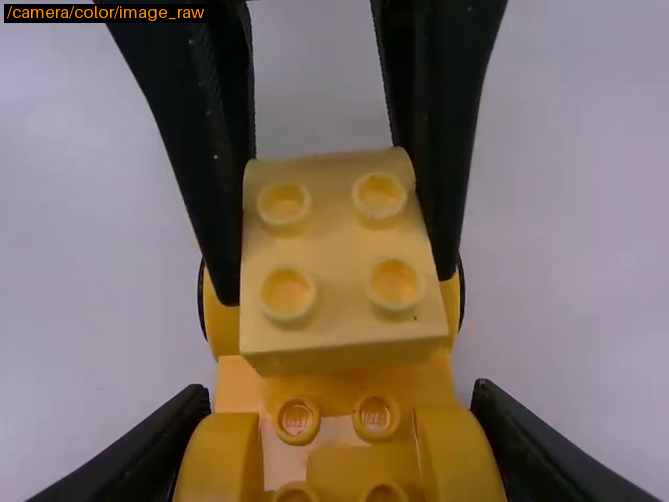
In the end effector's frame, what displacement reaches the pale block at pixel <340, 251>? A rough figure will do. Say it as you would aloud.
Right by zero centimetres, up by four centimetres and back by zero centimetres.
